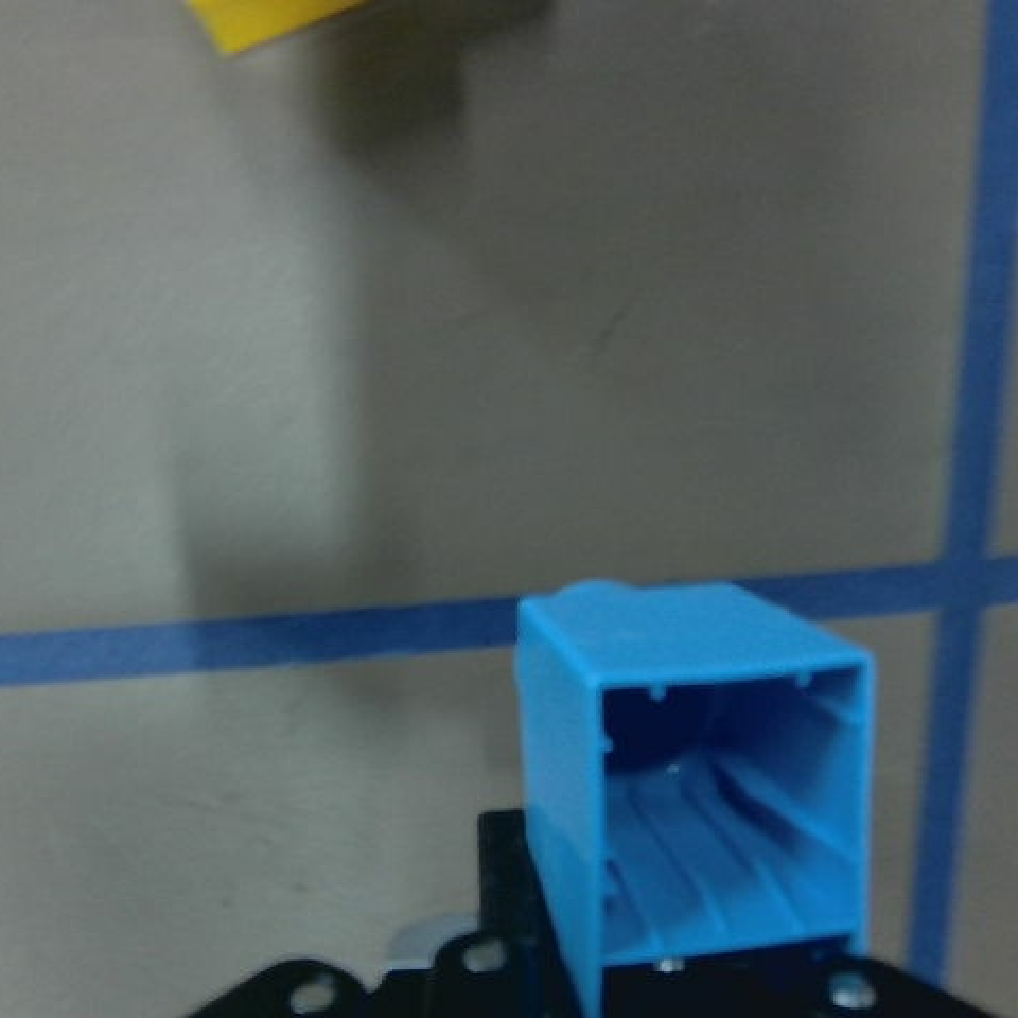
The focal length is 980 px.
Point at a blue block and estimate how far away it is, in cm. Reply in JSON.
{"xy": [696, 722], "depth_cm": 15.1}
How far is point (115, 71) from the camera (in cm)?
15.8
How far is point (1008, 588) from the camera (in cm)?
19.3
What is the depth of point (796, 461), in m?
0.183
